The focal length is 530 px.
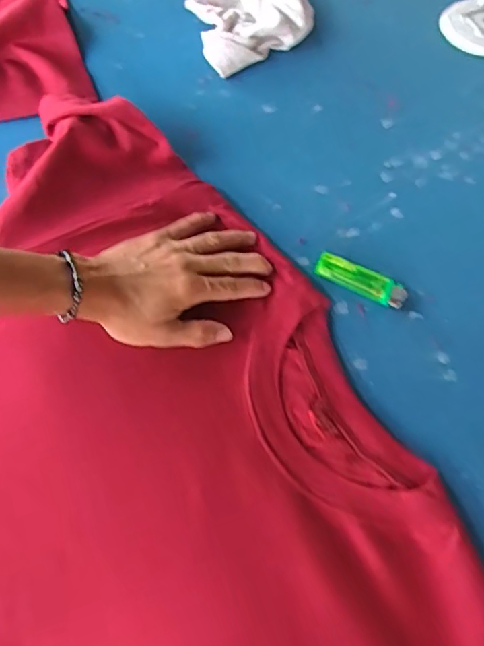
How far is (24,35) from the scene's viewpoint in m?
0.513

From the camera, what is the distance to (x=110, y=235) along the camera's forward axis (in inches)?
18.58

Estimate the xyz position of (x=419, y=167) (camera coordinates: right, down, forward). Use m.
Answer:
(0.172, -0.165, 0.557)

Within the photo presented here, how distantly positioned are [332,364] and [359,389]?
0.030m

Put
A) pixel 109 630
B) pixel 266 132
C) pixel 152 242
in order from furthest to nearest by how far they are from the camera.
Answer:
1. pixel 266 132
2. pixel 152 242
3. pixel 109 630

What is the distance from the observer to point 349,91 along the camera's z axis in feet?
1.899

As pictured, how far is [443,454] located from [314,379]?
0.373ft

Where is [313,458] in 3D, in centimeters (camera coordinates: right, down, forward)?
(4.8, 9.7, 44.1)

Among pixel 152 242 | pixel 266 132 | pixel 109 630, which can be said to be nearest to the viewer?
pixel 109 630

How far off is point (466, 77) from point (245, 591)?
0.559 meters

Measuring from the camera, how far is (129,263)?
440mm

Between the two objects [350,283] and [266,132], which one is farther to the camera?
[266,132]

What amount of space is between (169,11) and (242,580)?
58.1 cm

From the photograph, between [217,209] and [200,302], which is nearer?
[200,302]

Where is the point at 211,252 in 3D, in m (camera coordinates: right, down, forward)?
(-0.032, -0.067, 0.462)

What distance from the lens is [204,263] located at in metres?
0.451

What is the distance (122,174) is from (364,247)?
23.9 cm

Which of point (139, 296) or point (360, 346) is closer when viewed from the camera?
point (139, 296)

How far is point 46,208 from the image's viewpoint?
454 mm

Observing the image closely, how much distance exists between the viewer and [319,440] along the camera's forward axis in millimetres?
447

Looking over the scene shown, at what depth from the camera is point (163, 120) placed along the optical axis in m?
0.539

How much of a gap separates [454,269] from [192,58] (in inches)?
13.78

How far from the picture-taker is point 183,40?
0.572m
